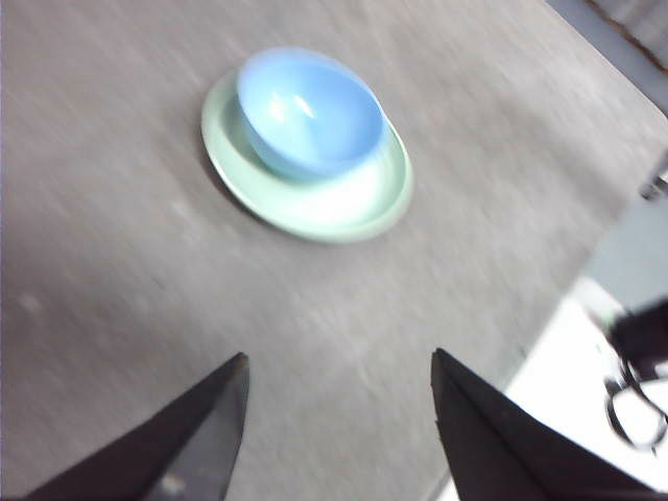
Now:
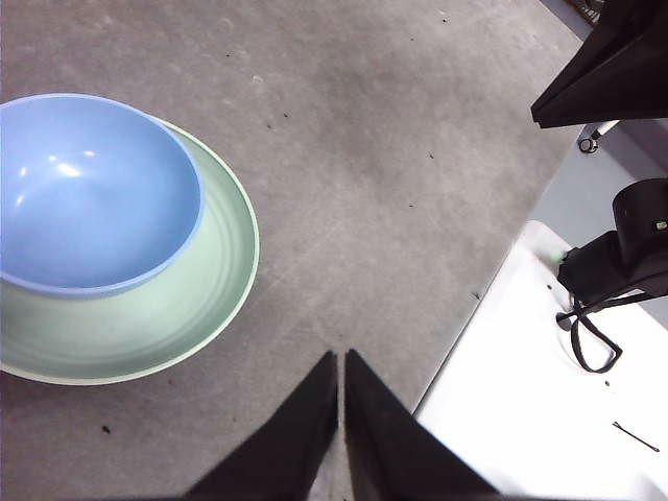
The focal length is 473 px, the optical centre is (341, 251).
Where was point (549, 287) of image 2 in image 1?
[599, 349]
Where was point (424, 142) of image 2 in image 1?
[477, 195]
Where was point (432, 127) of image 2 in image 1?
[486, 180]
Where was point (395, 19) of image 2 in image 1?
[455, 73]
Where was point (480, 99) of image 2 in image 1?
[536, 154]
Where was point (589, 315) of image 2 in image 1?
[641, 384]
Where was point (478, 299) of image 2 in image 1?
[523, 355]
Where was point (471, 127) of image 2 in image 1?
[525, 181]
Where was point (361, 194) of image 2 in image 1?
[412, 244]
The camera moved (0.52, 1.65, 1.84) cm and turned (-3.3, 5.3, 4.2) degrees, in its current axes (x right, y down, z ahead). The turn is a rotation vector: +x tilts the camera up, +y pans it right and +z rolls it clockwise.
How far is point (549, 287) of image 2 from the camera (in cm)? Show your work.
In image 1: (599, 349)
Lens distortion: small
With the camera's turn undone = (599, 349) rotated by (3.3, -5.3, -4.2) degrees = (548, 301)
Parallax in y = 301 - 287 = 14 px
Pixels from centre = 301 - 251 = 50 px
Depth = (focal length * move down - pixels from centre * move ahead) / parallax = (473 * 1.65 - 50 * 1.84) / 14 = (780.45 - 92) / 14 = 688.45 / 14 = 49.2 cm
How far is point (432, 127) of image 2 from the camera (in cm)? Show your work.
In image 1: (486, 180)
Lens distortion: small
With the camera's turn undone = (486, 180) rotated by (3.3, -5.3, -4.2) degrees = (434, 145)
Parallax in y = 145 - 127 = 18 px
Pixels from centre = 145 - 251 = -106 px
Depth = (focal length * move down - pixels from centre * move ahead) / parallax = (473 * 1.65 - (-106) * 1.84) / 18 = (780.45 - (-195.04)) / 18 = 975.49 / 18 = 54.2 cm
